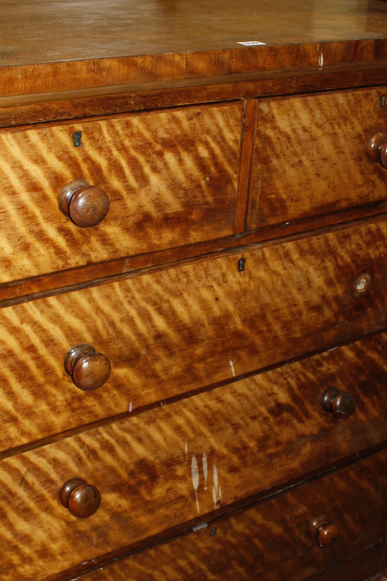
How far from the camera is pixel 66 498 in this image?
1212 mm

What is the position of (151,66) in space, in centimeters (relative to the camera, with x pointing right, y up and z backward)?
(-6, 30, -106)

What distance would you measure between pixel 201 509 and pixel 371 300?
51cm

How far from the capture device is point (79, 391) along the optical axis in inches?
45.8

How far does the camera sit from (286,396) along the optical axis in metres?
1.45

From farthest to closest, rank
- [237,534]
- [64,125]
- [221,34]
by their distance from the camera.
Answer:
[237,534] → [221,34] → [64,125]

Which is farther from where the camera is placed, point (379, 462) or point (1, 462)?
point (379, 462)

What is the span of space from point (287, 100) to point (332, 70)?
10 centimetres

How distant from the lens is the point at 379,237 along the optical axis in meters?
1.46

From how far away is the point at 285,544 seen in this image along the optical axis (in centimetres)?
161

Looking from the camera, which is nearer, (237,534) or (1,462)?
(1,462)

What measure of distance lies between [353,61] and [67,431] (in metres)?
0.73

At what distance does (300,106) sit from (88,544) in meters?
0.79

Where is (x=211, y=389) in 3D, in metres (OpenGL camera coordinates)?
(0.03, -0.17, -1.34)

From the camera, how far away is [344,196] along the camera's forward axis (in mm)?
1365

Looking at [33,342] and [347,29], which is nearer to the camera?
[33,342]

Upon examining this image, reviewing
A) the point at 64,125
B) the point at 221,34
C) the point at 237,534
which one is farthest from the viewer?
the point at 237,534

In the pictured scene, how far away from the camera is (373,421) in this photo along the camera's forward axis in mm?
1638

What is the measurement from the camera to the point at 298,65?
120 centimetres

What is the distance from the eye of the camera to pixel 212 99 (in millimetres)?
1143

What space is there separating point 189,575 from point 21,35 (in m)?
0.99

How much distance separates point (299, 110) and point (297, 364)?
1.53 feet

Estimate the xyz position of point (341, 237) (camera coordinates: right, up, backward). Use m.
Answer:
(0.26, 0.09, -1.40)
